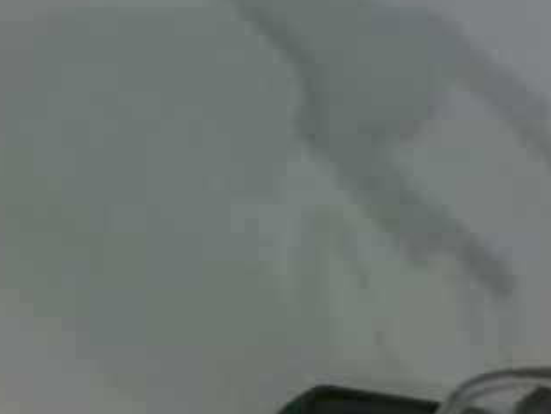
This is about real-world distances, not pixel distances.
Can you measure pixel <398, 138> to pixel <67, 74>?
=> 11.5 cm.
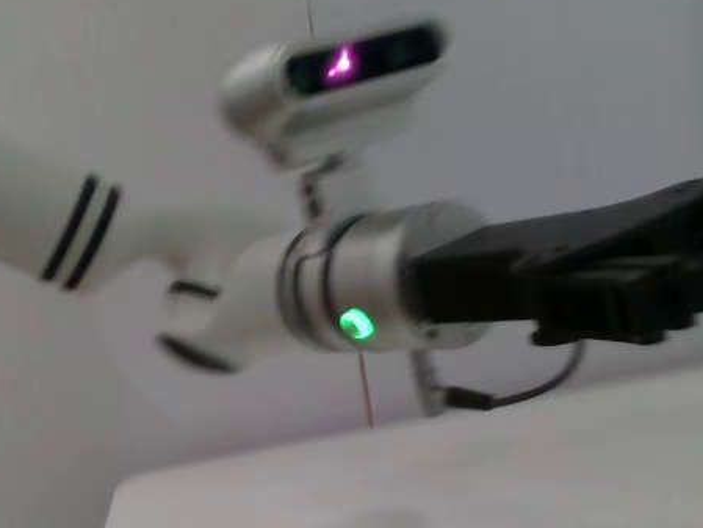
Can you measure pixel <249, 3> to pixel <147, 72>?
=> 9.9 cm.
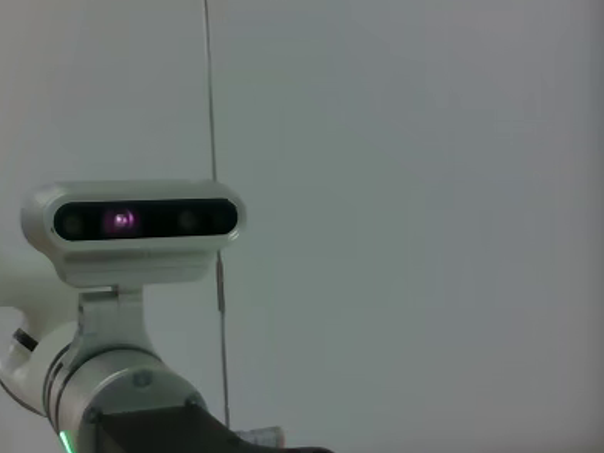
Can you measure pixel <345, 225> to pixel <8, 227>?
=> 29.3 cm.
